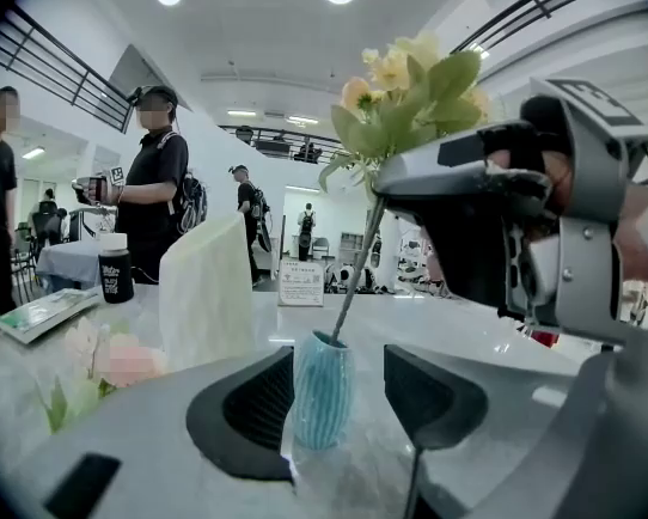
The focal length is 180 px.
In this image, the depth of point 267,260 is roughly 318 cm.
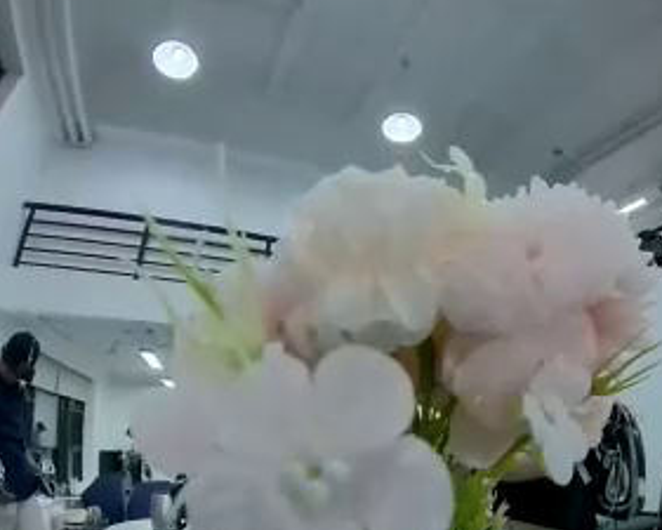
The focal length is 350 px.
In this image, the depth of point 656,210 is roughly 502 cm.
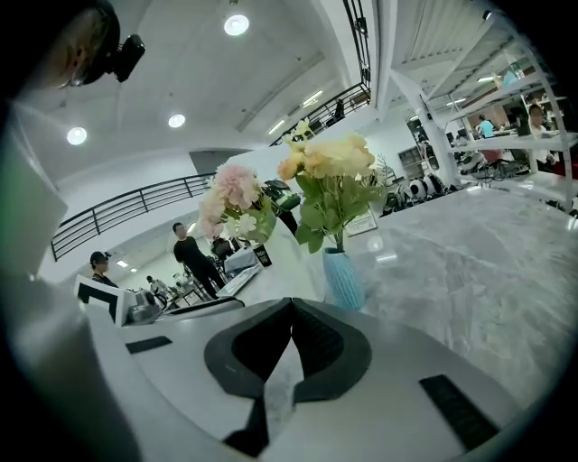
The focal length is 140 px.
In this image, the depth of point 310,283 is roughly 26 cm.
